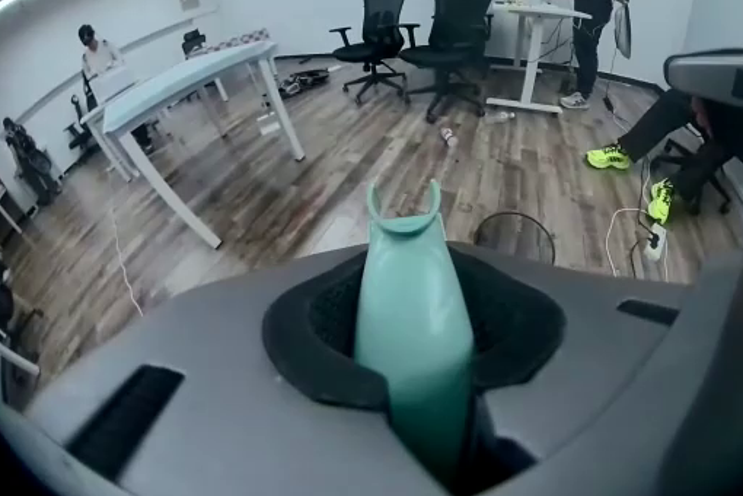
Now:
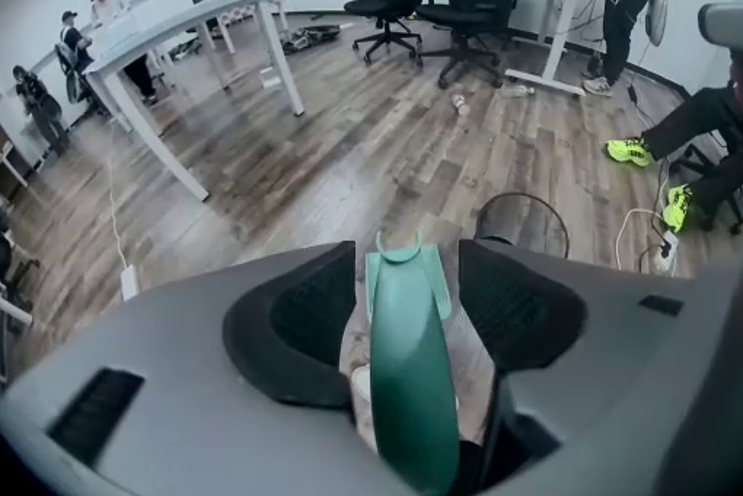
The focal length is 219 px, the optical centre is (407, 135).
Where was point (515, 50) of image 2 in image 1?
[493, 77]
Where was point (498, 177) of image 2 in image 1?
[490, 199]
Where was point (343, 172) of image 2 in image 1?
[348, 211]
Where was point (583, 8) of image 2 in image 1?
[550, 33]
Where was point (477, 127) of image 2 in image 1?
[466, 156]
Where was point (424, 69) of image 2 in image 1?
[412, 106]
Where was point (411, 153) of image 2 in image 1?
[409, 187]
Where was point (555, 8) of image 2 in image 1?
[526, 33]
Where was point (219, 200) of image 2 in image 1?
[232, 247]
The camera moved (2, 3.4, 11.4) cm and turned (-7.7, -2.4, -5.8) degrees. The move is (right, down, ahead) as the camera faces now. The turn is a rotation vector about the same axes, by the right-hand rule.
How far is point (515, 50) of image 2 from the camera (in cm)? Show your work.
In image 1: (493, 77)
Lens distortion: too large to triangulate
Estimated depth: about 201.1 cm
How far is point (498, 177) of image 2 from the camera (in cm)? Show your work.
In image 1: (490, 199)
Lens distortion: small
With the camera's turn undone = (490, 199) rotated by (7.7, 2.4, 5.8) degrees = (492, 177)
Parallax in x = 492 - 498 = -6 px, too small to triangulate
Estimated depth: about 91.7 cm
